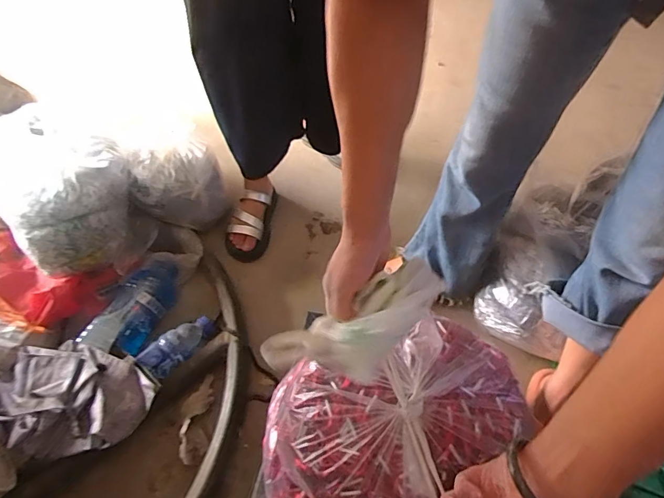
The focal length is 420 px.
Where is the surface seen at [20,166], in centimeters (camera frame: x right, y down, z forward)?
(-65.2, -17.4, 94.3)

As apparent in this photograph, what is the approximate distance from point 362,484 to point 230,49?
2.698 ft

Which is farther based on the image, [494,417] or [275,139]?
[275,139]

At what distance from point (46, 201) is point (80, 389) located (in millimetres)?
354

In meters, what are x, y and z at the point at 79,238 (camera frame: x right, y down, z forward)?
(-0.493, -0.022, 0.872)

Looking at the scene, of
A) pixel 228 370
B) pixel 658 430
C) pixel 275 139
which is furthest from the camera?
pixel 275 139

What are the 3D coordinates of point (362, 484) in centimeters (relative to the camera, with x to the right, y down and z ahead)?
(3.3, 24.4, 43.6)

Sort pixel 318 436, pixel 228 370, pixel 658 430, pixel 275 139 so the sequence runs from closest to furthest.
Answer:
pixel 658 430, pixel 318 436, pixel 228 370, pixel 275 139

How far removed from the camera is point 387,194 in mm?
427

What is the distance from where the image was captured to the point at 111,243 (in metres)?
0.916

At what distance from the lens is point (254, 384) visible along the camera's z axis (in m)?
0.848

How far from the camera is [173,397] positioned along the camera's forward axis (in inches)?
32.68

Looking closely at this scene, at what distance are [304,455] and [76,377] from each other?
53.4 centimetres

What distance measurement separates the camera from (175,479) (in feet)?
2.475

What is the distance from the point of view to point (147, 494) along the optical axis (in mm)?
754

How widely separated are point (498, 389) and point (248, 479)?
1.621ft

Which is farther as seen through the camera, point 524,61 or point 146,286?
point 146,286

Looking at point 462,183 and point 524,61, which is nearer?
point 524,61

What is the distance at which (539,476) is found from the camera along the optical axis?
0.299 m

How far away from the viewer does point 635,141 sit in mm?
1226

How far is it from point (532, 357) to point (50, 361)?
93.3 centimetres

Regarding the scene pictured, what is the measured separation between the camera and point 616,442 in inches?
9.95

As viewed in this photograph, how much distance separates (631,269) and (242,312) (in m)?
0.716
